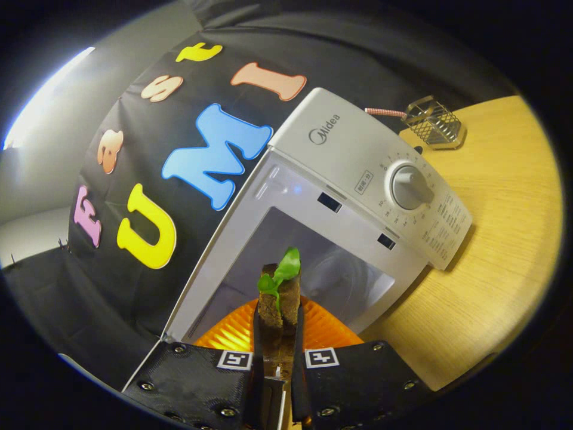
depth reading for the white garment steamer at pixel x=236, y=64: No white garment steamer in this image
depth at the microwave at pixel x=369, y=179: 14 cm
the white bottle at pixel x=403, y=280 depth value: Not in frame
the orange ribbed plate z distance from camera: 8 cm
